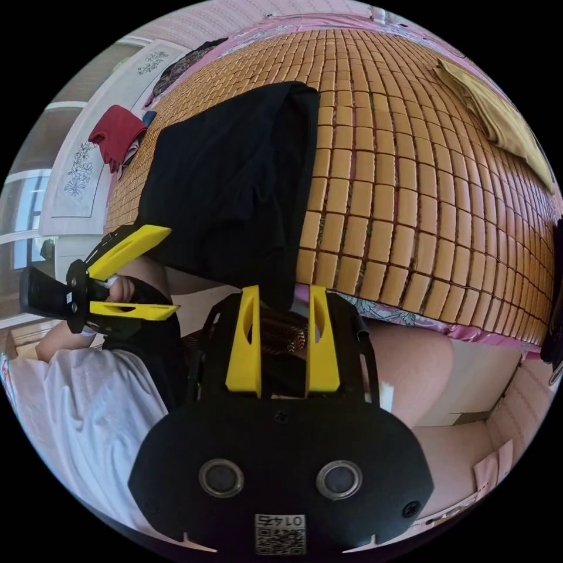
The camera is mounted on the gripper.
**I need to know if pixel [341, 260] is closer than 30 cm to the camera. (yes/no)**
Yes.

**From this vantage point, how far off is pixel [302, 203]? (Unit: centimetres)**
15.9 cm.

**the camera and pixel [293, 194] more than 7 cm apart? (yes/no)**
Yes.

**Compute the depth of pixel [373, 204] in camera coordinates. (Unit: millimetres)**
134 mm.

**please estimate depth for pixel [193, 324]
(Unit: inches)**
43.9 in.

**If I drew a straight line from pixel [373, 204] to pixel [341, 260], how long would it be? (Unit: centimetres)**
6.5 cm.

